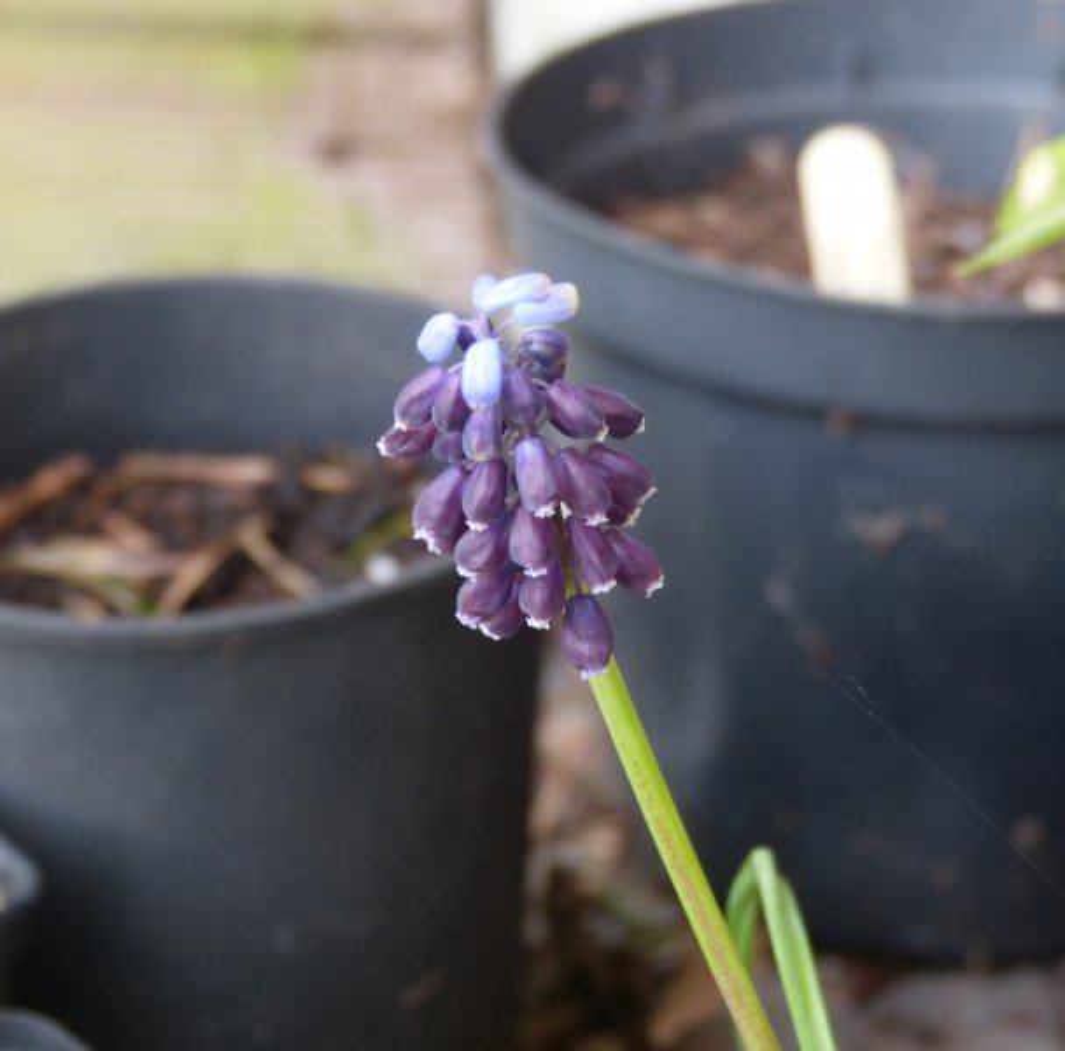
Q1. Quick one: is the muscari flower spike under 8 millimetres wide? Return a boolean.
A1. false

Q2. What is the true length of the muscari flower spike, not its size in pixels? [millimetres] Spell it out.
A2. thirty-four millimetres

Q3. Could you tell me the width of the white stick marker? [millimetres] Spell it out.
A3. sixteen millimetres

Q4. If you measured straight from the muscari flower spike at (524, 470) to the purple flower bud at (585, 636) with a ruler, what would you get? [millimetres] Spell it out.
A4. fifteen millimetres

